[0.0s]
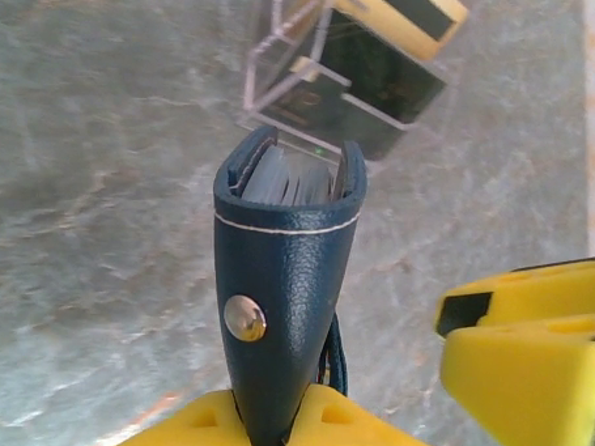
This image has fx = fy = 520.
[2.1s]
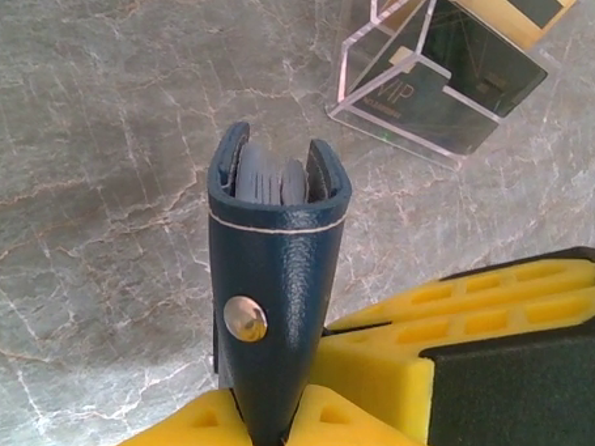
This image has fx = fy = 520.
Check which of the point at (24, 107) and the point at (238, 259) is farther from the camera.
the point at (24, 107)
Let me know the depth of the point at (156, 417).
about 18.4 cm
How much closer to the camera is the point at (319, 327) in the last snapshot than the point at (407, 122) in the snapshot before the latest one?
20.4 cm
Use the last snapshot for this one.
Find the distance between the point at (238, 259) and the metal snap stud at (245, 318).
about 0.8 cm
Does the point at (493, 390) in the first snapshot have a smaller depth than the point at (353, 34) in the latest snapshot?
yes
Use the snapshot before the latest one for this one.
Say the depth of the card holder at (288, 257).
about 6.6 cm
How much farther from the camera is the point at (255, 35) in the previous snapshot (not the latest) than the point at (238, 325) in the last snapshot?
17.7 cm
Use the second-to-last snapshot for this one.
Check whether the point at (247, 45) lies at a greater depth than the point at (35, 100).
yes
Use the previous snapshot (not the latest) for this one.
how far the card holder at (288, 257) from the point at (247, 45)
about 20.0 cm
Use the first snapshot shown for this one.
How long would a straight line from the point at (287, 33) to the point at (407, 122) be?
about 8.6 cm
